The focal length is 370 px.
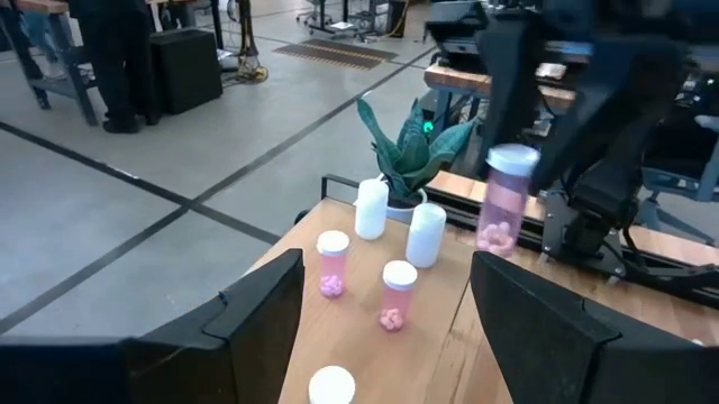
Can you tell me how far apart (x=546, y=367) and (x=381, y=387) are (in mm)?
221

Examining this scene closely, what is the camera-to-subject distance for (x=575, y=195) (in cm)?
56.6

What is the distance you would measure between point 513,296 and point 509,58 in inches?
6.53

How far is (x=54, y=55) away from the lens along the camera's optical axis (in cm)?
281.3

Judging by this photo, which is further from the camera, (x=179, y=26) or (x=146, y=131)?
(x=179, y=26)

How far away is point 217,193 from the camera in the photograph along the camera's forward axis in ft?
6.898

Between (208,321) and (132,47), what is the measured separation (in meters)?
3.034

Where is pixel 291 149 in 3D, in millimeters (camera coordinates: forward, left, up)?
(2596, 501, 395)

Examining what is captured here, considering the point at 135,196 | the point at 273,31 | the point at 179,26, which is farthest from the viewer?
the point at 273,31

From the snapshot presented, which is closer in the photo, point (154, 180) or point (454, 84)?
point (454, 84)

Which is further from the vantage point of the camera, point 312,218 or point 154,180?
point 154,180

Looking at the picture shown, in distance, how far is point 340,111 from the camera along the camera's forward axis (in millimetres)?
3226

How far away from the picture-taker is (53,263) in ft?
5.257

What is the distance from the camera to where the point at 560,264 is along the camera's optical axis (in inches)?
23.94

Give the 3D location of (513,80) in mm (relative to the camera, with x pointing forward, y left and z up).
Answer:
(200, -84, 69)

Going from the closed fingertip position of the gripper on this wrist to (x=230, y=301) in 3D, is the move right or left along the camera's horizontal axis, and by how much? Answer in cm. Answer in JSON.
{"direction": "left", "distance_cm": 3.6}

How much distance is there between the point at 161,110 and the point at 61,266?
171.4 cm

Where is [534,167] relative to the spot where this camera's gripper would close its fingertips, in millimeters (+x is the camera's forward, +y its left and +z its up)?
(83, -81, 39)

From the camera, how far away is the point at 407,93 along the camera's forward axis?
12.207ft

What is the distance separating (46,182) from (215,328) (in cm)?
271.9

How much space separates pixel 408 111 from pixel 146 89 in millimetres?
2098

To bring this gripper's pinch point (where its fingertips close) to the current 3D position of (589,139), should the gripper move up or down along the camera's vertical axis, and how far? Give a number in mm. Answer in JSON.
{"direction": "up", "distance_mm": 54}

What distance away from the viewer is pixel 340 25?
542.8 cm

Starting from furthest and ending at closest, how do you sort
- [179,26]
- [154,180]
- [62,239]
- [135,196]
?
[179,26] > [154,180] > [135,196] > [62,239]

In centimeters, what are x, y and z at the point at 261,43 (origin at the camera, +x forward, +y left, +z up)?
(489.6, 136.2, 219.4)

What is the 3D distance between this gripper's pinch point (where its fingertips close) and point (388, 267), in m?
0.178

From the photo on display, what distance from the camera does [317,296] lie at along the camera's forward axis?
330mm
